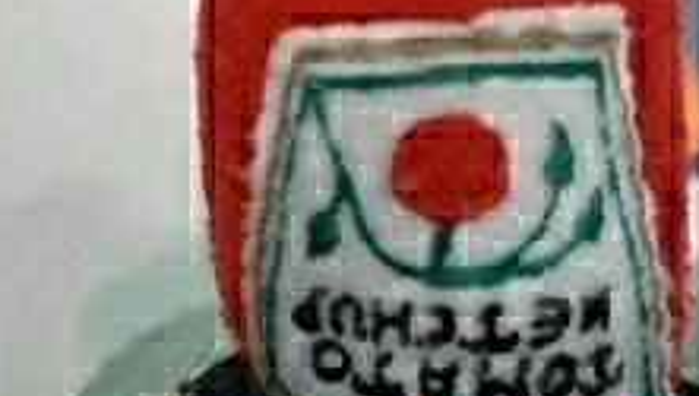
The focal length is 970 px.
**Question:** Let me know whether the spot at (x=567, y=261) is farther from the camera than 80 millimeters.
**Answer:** yep

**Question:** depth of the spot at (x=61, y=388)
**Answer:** 431 millimeters

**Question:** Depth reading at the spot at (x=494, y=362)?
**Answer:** 125 millimeters

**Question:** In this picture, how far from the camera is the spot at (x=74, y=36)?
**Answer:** 448 millimeters

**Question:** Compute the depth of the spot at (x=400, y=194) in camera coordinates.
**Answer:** 122 millimeters

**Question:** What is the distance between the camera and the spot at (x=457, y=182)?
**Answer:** 122 millimeters

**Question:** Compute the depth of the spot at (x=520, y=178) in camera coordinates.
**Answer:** 124 millimeters

